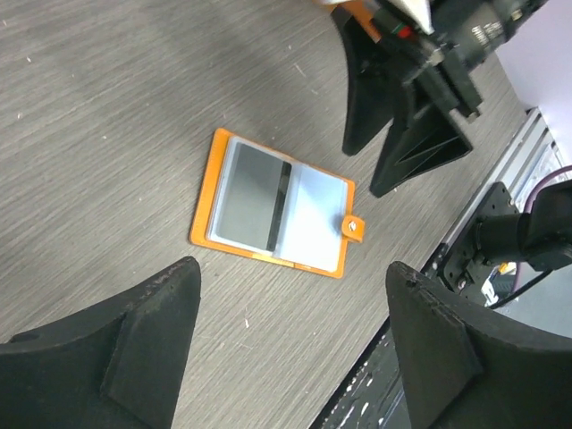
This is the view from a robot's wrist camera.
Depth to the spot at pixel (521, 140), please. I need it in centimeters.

61.6 centimetres

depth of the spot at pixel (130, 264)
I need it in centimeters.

29.3 centimetres

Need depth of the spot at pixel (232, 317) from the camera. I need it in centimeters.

32.8 centimetres

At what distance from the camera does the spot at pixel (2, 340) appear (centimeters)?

24.8 centimetres

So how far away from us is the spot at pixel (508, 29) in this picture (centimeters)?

23.1 centimetres

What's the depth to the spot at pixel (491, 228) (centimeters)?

48.3 centimetres

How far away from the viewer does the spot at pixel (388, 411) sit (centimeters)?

39.7 centimetres

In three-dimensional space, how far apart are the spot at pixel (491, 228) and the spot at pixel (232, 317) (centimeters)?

35.1 centimetres

